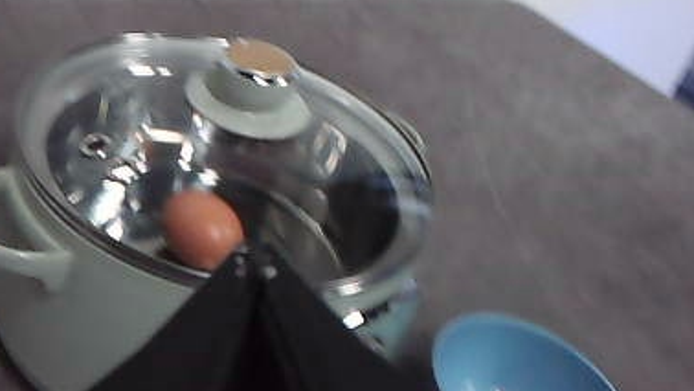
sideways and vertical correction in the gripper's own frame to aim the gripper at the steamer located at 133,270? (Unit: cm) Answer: Left by 5.4 centimetres; down by 12.9 centimetres
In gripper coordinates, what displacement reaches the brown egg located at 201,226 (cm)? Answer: Left by 3.3 centimetres; down by 18.4 centimetres; forward by 34.8 centimetres
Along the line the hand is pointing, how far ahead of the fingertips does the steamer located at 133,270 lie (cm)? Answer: 20.8 centimetres
